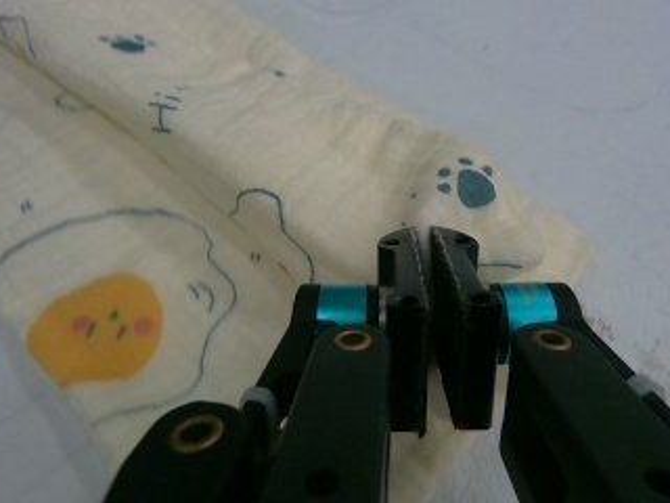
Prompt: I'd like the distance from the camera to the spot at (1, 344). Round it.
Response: 14 centimeters.

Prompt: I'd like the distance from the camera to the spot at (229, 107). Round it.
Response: 16 centimeters.

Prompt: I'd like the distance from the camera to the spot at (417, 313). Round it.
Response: 8 centimeters.

